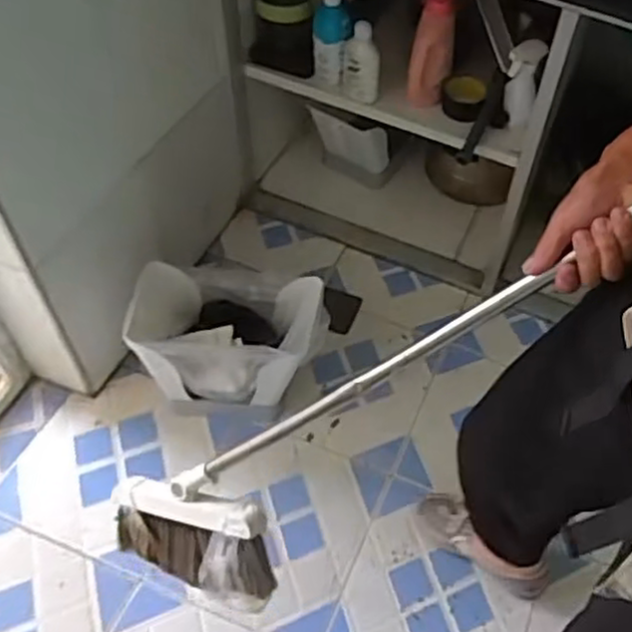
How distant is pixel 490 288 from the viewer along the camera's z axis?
1.475 metres

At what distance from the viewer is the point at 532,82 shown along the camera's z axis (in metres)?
1.195

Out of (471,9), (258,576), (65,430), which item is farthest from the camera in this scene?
(65,430)

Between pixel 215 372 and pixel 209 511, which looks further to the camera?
pixel 215 372

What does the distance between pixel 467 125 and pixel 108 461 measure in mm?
893

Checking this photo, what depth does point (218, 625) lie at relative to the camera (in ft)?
4.008

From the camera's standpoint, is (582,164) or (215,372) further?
(582,164)

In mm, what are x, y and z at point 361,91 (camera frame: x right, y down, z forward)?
(90, -440, 1317)

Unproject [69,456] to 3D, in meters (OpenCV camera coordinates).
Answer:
(-0.408, 0.225, 1.387)

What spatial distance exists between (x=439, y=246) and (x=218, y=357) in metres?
0.653

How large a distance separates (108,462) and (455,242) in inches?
33.23

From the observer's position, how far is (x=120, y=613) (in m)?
1.248

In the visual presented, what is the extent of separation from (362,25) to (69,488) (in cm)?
95.4

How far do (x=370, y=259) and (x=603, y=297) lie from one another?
3.376ft

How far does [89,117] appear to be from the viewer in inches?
56.67

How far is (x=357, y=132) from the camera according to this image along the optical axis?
1.527 metres

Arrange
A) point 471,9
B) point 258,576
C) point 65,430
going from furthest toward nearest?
point 65,430 > point 471,9 > point 258,576

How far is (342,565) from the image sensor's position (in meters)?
1.258

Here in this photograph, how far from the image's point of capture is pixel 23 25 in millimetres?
1280

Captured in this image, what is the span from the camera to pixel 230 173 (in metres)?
1.655

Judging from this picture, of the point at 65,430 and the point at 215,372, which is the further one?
the point at 65,430

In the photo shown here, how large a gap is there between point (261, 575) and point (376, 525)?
40.6 centimetres

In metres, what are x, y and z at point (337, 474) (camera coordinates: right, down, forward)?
(0.052, 0.272, 1.334)
